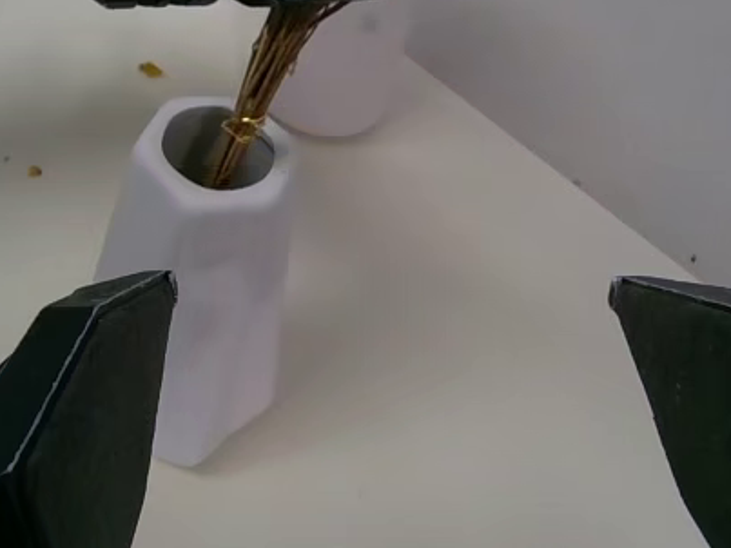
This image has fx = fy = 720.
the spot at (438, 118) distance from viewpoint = 17.5 in
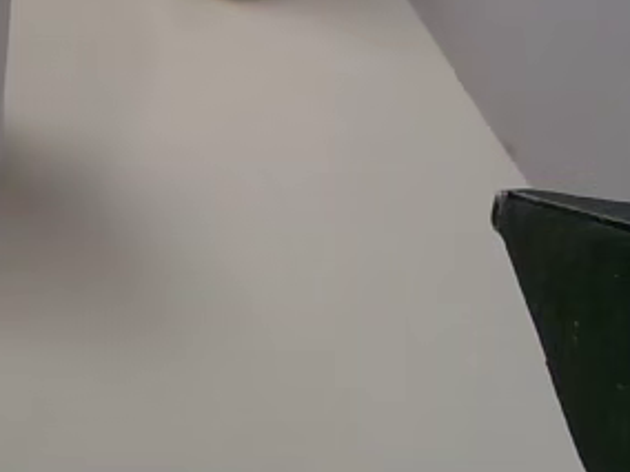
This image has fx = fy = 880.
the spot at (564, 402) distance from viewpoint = 3.9 in
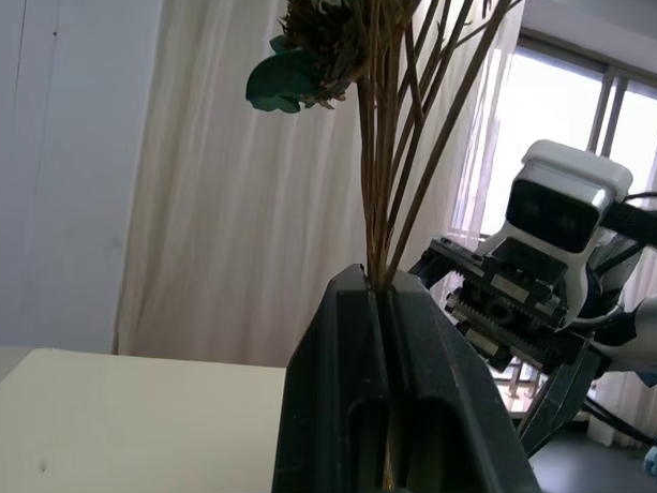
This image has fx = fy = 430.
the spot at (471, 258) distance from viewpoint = 7.5 in
